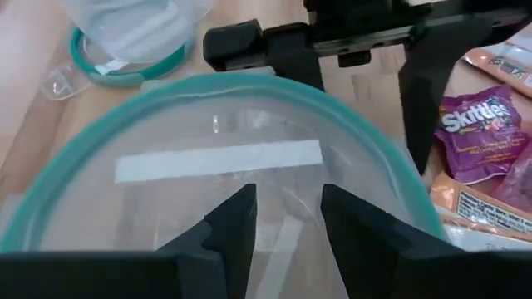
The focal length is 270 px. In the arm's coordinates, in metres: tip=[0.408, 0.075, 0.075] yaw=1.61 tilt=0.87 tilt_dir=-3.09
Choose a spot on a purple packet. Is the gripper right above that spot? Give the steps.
Purple packet: at (479, 132)
Spot straight below the gripper: (286, 236)
Offset right in the picture ≈ 0.156 m
Offset up in the picture ≈ 0.080 m
Picture right, in the arm's axes = (cos(yaw), sin(yaw)) = (cos(1.61), sin(1.61)) = (-0.039, 0.999)
Picture up, in the arm's axes = (-sin(yaw), cos(yaw)) = (-0.999, -0.039)
Move = offset right * picture right + offset up * picture up = 0.156 * (-0.039, 0.999) + 0.080 * (-0.999, -0.039) = (-0.086, 0.153) m
Target = tip + move = (0.408, 0.075) + (-0.086, 0.153) = (0.322, 0.228) m
Distance to move = sqrt((-0.086)^2 + 0.153^2) = 0.176 m
Lined up (within 0.02 m)? 0.176 >= 0.02, so no
